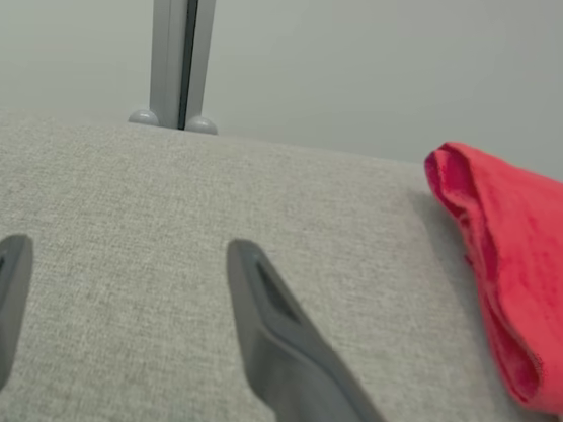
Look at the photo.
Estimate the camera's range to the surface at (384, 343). Somewhere near 17.7 cm.
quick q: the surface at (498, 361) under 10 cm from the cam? no
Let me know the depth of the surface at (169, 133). 29.4 cm, roughly.
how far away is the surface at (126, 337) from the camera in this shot The depth is 15.1 cm.
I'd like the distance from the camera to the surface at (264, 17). Its depth is about 52.3 cm.
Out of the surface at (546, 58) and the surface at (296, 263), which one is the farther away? Looks like the surface at (546, 58).
